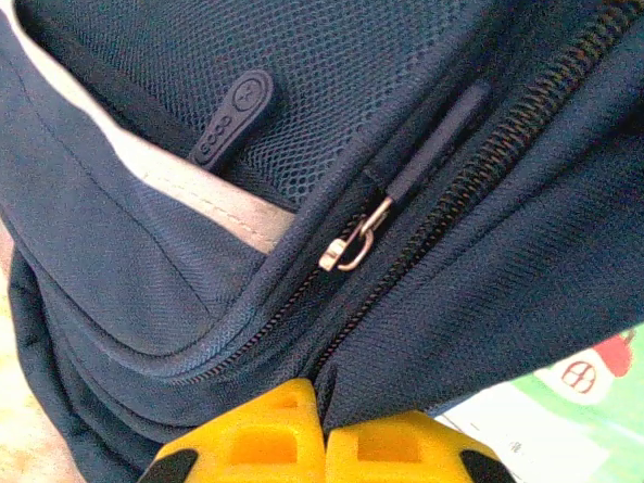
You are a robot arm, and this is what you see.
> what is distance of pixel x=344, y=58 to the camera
Somewhere near 9.0 centimeters.
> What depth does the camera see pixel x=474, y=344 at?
I'd say 7.2 centimeters.
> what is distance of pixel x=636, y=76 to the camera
It's about 6.5 centimeters away.
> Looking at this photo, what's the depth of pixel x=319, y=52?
The depth is 9.4 centimeters.
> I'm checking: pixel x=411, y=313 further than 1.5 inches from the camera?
yes
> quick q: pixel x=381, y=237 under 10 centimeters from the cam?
yes
